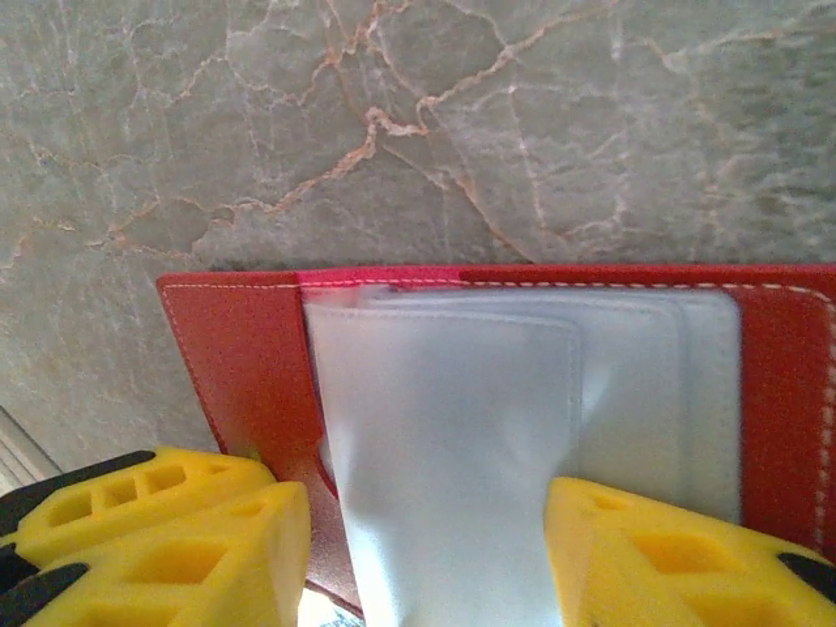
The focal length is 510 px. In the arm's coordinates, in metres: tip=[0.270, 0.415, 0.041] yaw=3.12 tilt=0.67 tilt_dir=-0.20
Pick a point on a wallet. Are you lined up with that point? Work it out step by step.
Wallet: at (715, 355)
Spot straight below the gripper: (462, 468)
Error right in the image ≈ 0.039 m
Error up in the image ≈ 0.035 m
Image right, in the arm's axes = (cos(yaw), sin(yaw)) = (cos(3.12), sin(3.12)) = (-1.000, 0.022)
Image up, in the arm's axes = (-sin(yaw), cos(yaw)) = (-0.022, -1.000)
Move = error right × image right + error up × image up = 0.039 × (-1.000, 0.022) + 0.035 × (-0.022, -1.000) = (-0.040, -0.034) m
Target = tip + move = (0.270, 0.415) + (-0.040, -0.034) = (0.230, 0.381) m
Distance to move = √((-0.040)² + (-0.034)²) = 0.052 m
Lined up (within 0.02 m)? 0.052 ≥ 0.02, so no
